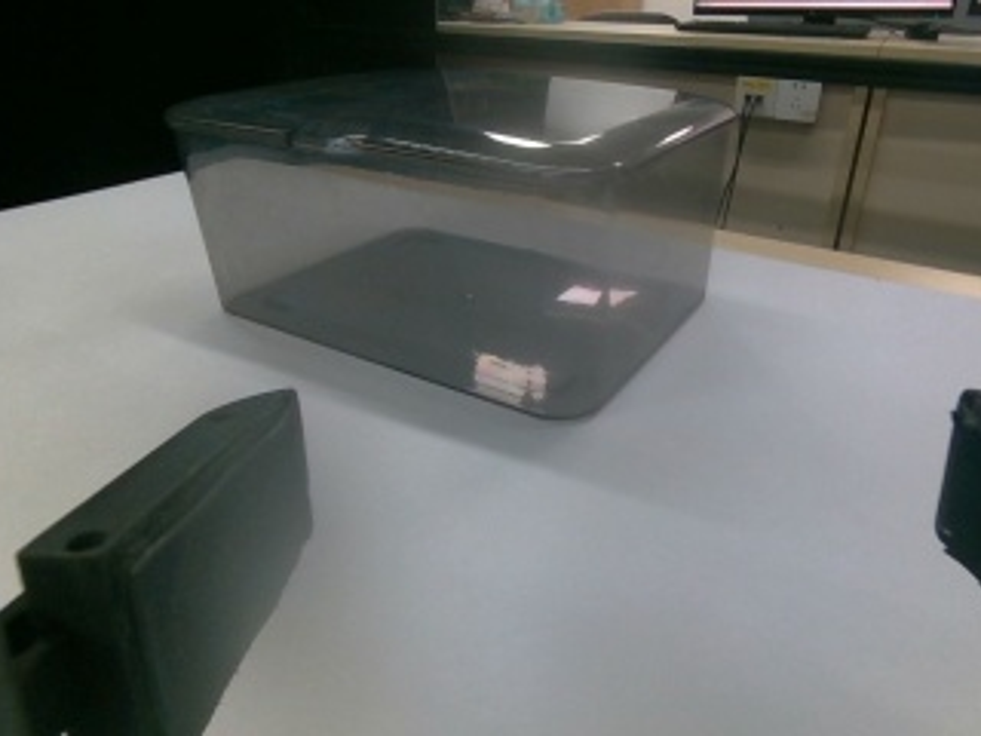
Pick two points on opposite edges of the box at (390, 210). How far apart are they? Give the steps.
True size ≈ 25.4 cm
Endpoints: (187, 171), (705, 271)
Size in pixels = √((705 - 187)² + (271 - 171)²) = 528 px
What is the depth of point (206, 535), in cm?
6.6
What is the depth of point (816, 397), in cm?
28.5
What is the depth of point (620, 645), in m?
0.179
